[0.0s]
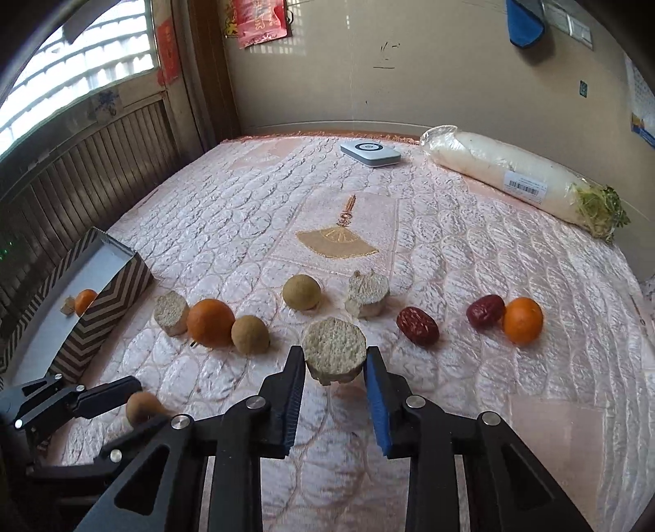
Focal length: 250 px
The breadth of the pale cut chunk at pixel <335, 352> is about 2.9 cm.
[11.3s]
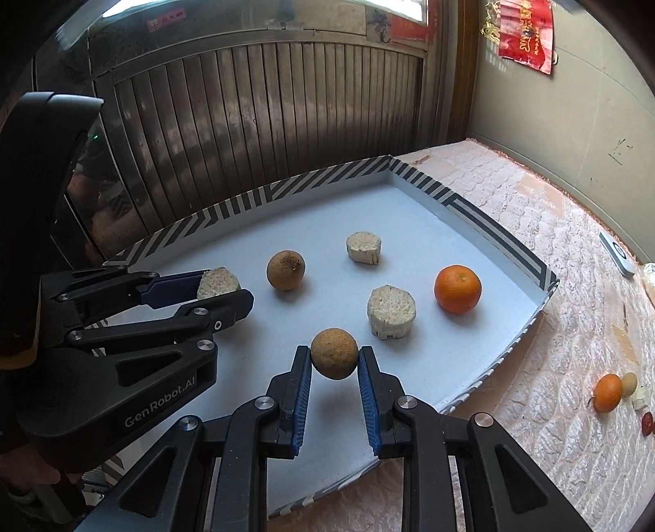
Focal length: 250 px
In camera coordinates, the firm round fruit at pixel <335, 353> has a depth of 11.0 cm.
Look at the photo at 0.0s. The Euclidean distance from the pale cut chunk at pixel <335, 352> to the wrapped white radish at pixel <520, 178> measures 30.8 cm.
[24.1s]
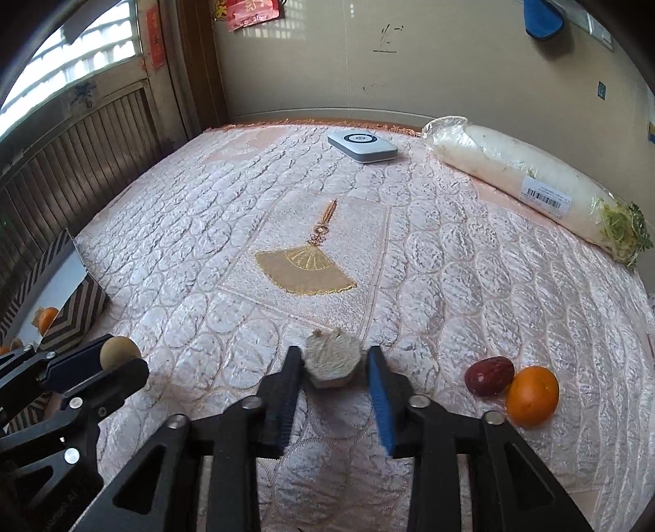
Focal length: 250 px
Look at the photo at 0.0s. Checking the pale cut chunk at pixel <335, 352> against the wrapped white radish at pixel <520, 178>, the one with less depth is the pale cut chunk.
